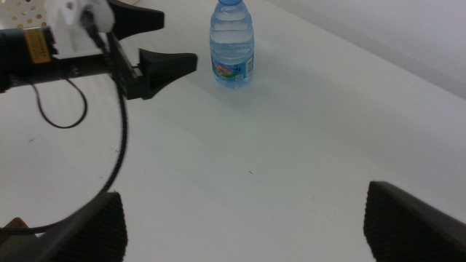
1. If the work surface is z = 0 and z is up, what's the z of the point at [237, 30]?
11.6 centimetres
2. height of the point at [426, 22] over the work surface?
5.7 centimetres
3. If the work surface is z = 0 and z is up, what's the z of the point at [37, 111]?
0.0 centimetres
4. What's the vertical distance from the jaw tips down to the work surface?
30.7 centimetres
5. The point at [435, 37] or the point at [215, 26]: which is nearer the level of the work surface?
the point at [435, 37]
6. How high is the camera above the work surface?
42.5 centimetres
